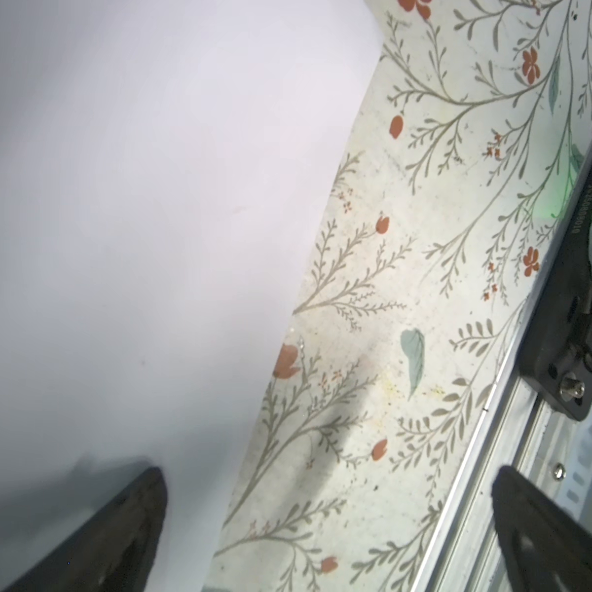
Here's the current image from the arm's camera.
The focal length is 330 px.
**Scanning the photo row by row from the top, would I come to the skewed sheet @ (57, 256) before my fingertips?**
Yes.

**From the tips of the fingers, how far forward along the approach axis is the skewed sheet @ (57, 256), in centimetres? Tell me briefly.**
Approximately 1.8cm.

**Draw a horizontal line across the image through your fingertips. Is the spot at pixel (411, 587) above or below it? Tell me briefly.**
In the image, the spot at pixel (411, 587) is below the fingertips.

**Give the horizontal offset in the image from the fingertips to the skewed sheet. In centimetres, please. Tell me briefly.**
It comes to 6.6cm left.

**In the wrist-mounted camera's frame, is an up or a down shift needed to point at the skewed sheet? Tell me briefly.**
The gripper should go up.

